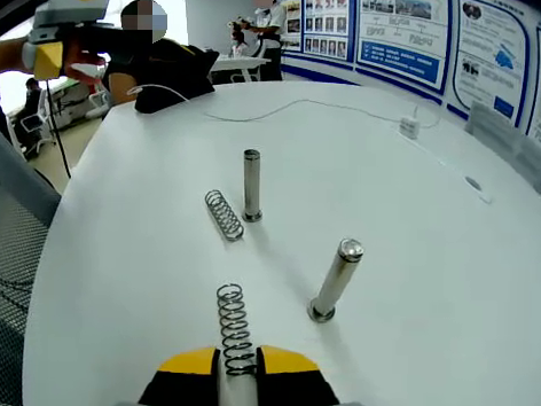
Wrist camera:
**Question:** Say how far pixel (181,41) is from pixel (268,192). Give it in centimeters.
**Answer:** I'd say 465.3 centimeters.

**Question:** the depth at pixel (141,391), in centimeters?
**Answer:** Close to 8.4 centimeters.

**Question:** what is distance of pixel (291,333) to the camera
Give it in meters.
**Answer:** The depth is 0.123 meters.

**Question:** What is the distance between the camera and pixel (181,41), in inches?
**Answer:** 137.0 inches from the camera.

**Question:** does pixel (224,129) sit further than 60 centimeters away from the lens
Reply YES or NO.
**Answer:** NO.

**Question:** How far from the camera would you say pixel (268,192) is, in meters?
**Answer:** I'd estimate 0.231 meters.

